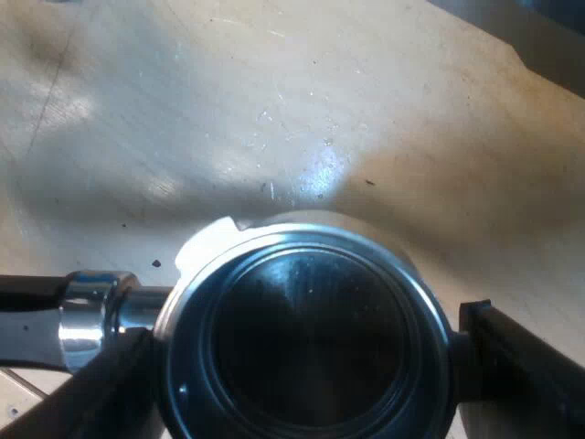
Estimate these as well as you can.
### I need to know: is the spot at pixel (571, 47) over 40 cm from the camera?
a. No b. Yes
a

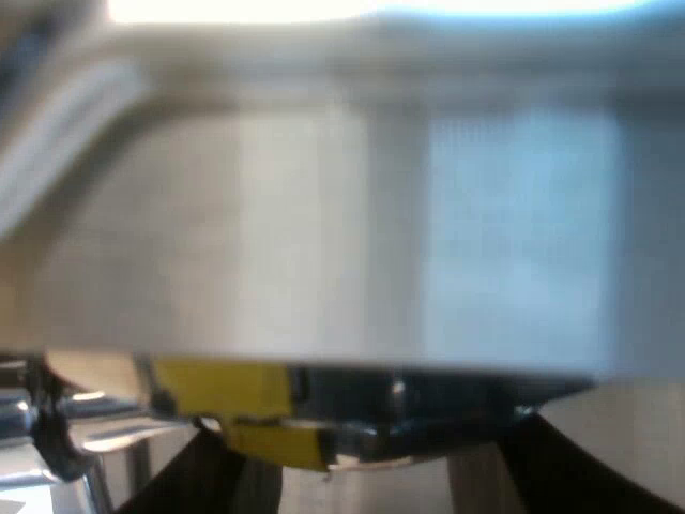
### I need to know: is the spot at pixel (657, 469) over 8.1 cm from the camera?
a. No b. Yes
b

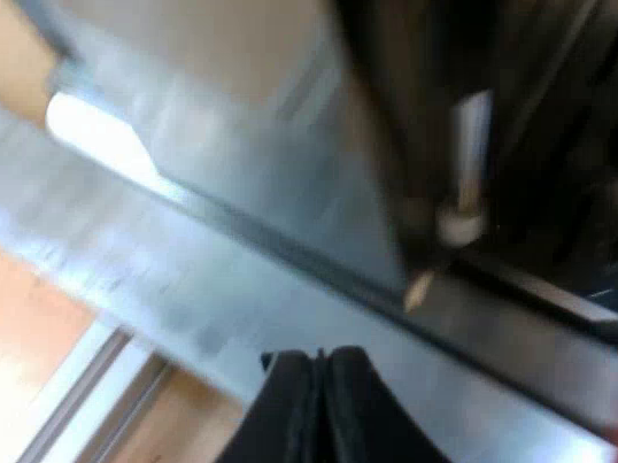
### I need to know: is the spot at pixel (13, 129) over 40 cm from the camera?
a. Yes b. No
b

